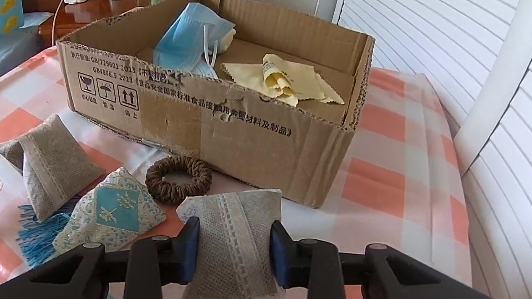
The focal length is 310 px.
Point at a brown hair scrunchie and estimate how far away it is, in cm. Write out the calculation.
Location: (167, 192)
Opposite edges: (148, 190), (208, 167)
Apparent size = sqrt((208 - 148)^2 + (190 - 167)^2) = 64 px
Actual size: about 4.7 cm
Depth = focal length * actual size / apparent size = 310 * 4.7 / 64 = 22.8 cm
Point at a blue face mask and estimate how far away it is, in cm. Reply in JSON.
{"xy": [179, 50], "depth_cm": 31.3}
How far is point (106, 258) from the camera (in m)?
0.086
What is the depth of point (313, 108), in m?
0.297
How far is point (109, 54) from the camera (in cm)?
21.5
